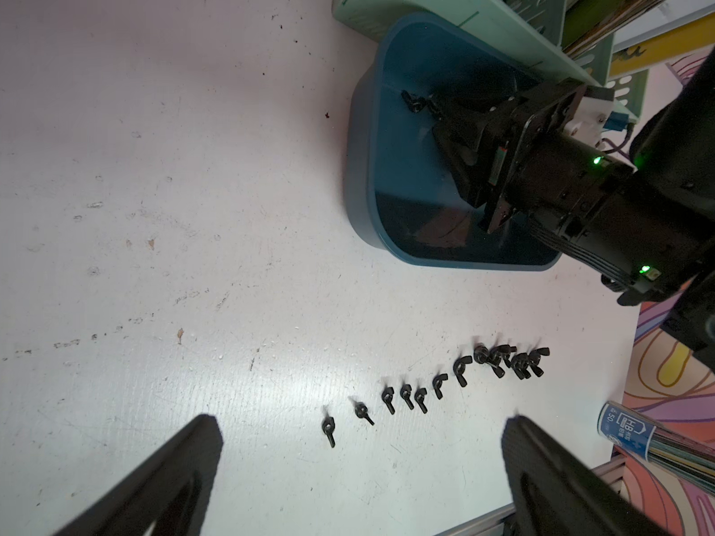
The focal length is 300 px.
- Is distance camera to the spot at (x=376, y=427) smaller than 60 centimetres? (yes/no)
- yes
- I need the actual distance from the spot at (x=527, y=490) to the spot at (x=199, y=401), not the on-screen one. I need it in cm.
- 22.1 centimetres
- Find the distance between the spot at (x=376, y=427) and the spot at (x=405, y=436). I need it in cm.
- 4.3 centimetres
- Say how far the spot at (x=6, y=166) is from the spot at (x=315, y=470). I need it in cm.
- 29.7 centimetres
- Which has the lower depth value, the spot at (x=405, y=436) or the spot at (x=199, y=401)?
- the spot at (x=199, y=401)
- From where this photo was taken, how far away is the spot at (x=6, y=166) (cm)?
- 16.4 centimetres
